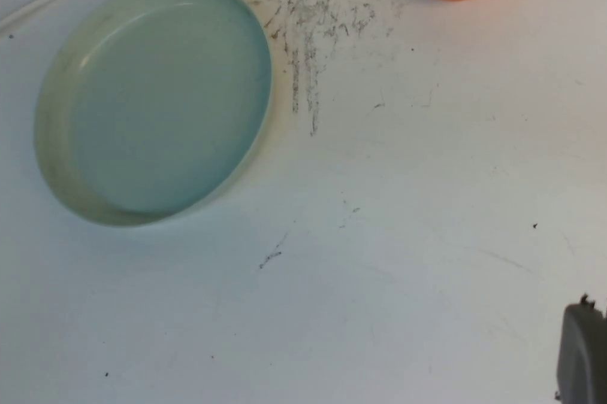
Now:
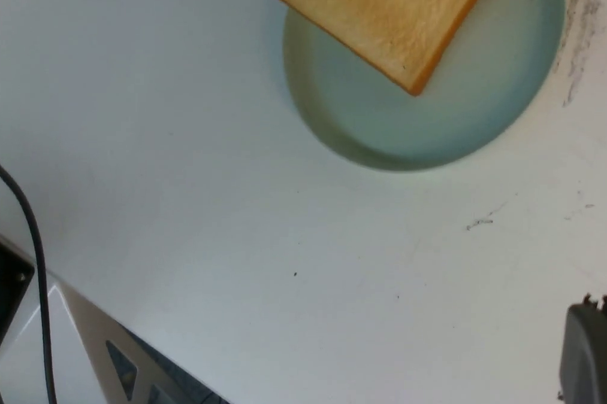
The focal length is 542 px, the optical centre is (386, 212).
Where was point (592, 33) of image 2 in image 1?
[317, 72]
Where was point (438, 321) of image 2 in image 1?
[256, 364]
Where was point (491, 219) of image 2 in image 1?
[279, 252]
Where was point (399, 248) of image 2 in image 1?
[203, 309]
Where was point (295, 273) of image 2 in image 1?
[108, 374]
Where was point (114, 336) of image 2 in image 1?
out of view
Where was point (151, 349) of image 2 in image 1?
out of view
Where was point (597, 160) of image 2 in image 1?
[350, 170]
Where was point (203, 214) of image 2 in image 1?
[3, 348]
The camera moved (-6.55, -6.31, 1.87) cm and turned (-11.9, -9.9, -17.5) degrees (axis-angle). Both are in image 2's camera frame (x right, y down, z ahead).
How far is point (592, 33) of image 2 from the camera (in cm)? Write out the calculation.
In image 1: (317, 72)
Lens distortion: small
With the camera's turn undone = (317, 72) rotated by (11.9, 9.9, 17.5) degrees = (475, -56)
Shift in x = 475 - 592 = -117 px
Pixels from centre = 475 - 386 = 89 px
Depth = (focal length * move right - pixels from centre * move ahead) / shift = (542 * (-6.55) - 89 * 1.87) / (-117) = (-3550.1 - 166.43) / (-117) = -3716.53 / (-117) = 31.8 cm
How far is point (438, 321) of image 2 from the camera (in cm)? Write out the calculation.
In image 1: (256, 364)
Lens distortion: small
With the camera's turn undone = (256, 364) rotated by (11.9, 9.9, 17.5) degrees = (333, 217)
Shift in x = 333 - 438 = -105 px
Pixels from centre = 333 - 386 = -53 px
Depth = (focal length * move right - pixels from centre * move ahead) / shift = (542 * (-6.55) - (-53) * 1.87) / (-105) = (-3550.1 - (-99.11)) / (-105) = -3450.99 / (-105) = 32.9 cm
